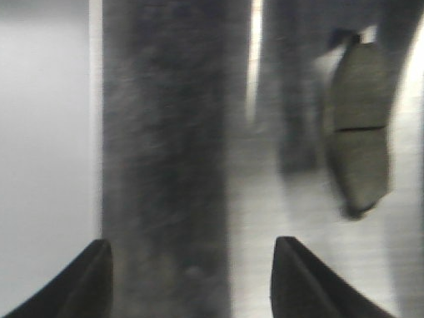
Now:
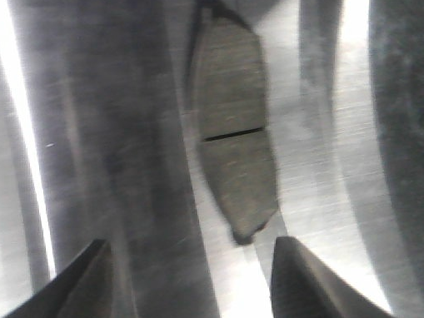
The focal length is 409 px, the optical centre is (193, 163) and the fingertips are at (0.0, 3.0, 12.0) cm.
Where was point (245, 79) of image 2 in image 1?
[375, 88]
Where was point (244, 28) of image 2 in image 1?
[378, 51]
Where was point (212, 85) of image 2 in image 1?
[349, 90]
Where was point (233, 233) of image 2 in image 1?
[348, 207]
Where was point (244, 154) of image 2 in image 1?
[369, 144]
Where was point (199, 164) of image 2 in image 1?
[323, 152]
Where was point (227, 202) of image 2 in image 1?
[351, 180]
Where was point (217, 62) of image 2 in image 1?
[354, 73]
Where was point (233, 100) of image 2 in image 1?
[364, 103]
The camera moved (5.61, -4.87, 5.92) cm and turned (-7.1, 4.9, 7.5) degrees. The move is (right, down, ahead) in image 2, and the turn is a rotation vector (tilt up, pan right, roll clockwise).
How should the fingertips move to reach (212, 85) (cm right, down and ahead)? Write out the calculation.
Match in image 1: (349, 90)
Lens distortion: small
Without the rotation = (349, 90) rotated by (7.1, -4.9, -7.5) degrees = (300, 21)
Shift in x = 300 - 212 = 88 px
Pixels from centre = 300 - 193 = 107 px
Depth = (focal length * move right - pixels from centre * move ahead) / shift = (409 * 5.61 - 107 * 5.92) / 88 = (2294.49 - 633.44) / 88 = 1661.05 / 88 = 18.9 cm
Right of the camera = (x - centre x) * depth / focal length = (212 - 193) * 18.9 / 409 = 0.9 cm
Down from the camera = (y - centre y) * depth / focal length = (85 - 163) * 18.9 / 409 = -3.6 cm
Offset = (right, down, depth) - fingertips = (0.9, -3.6, 18.9) - (0.0, 3.0, 12.0) = (0.9, -6.6, 6.9) cm
Would the fingertips close on that exact spot? no
